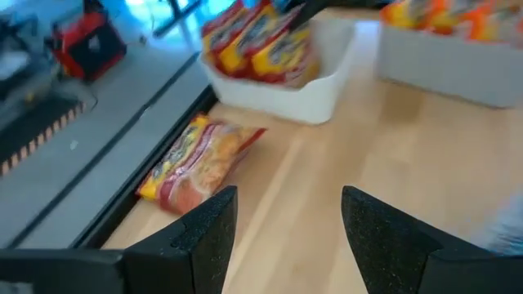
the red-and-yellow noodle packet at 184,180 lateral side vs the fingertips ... left
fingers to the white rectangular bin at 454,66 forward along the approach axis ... 9 in
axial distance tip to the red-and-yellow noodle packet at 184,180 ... 6 in
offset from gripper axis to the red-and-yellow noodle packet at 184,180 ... left 4 in; down 3 in
